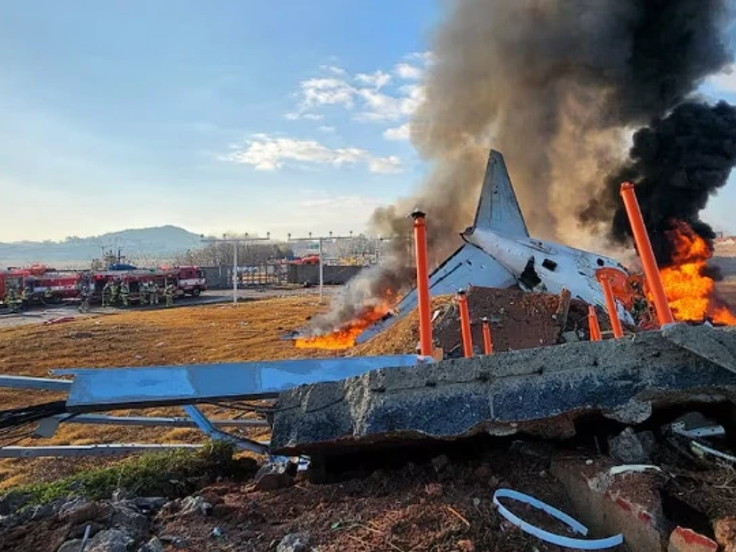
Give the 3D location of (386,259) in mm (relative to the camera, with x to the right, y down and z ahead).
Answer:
(669, -560, 17549)

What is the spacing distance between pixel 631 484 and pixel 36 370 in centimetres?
1448

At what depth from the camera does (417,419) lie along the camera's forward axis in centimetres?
295

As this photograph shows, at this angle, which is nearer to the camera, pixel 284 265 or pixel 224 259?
pixel 284 265

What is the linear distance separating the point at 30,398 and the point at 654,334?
37.2ft

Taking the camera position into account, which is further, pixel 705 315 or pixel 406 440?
pixel 705 315

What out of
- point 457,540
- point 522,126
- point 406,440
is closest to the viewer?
point 457,540

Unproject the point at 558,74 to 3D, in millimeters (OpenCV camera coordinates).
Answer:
(6995, -7399, 18190)

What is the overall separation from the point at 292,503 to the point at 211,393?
0.99 m

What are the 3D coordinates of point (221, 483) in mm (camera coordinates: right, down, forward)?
(-1054, 1506, 3797)

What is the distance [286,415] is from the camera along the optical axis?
3327mm

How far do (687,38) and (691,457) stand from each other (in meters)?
19.2

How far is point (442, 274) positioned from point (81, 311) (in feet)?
78.6

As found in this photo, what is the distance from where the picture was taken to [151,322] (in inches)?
887

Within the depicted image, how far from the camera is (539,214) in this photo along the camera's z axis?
20.0m

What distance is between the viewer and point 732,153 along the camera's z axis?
1594cm

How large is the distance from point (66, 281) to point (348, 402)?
1456 inches

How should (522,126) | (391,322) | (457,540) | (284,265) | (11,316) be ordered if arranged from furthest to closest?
(284,265), (11,316), (522,126), (391,322), (457,540)

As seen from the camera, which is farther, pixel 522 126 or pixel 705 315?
pixel 522 126

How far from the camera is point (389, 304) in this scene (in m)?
15.7

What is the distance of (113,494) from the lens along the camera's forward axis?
353 cm

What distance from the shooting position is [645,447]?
2.76 m

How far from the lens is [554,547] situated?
7.57 feet
